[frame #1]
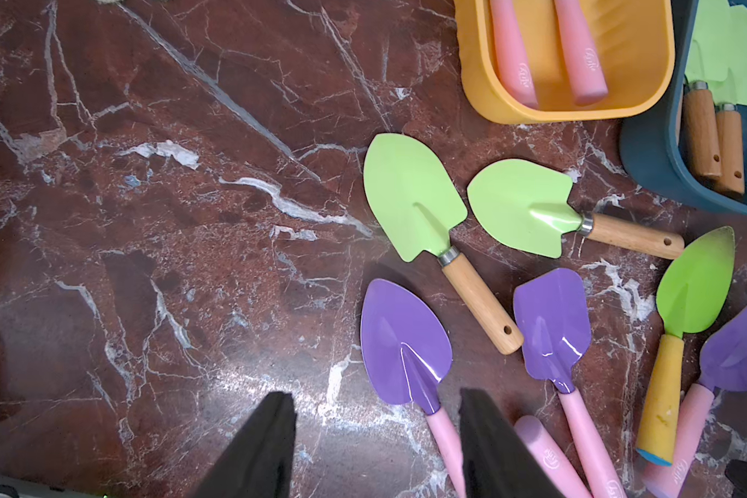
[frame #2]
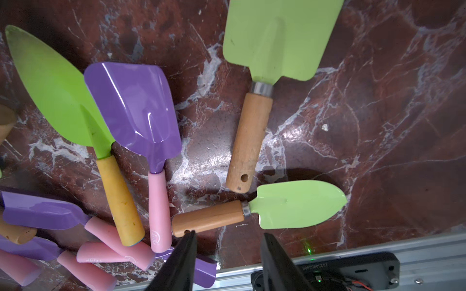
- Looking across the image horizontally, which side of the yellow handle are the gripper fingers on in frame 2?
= right
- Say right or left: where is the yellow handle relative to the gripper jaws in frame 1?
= right
